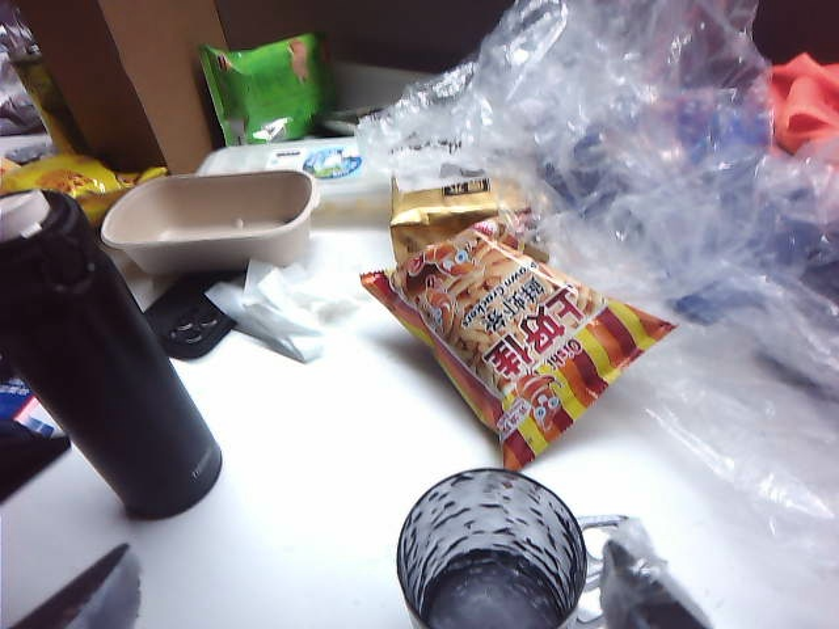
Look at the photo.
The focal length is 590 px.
how much to nudge the hand left or right for the cup at (493, 556)
Use meters.
Answer:
0.041 m right
How far are the tips of the gripper jaws from the handle at (586, 523) (meters)?
Answer:
Around 0.187 m
Relative to the TCP, is the snack packet at (531, 346) off to the right?
Answer:
Yes
What's the approach-axis offset to the cup at (493, 556) from the fingertips (meters)?
Answer:
Around 0.139 m
Estimate depth: the snack packet at (531, 346). Use meters.
Answer:
Around 0.377 m
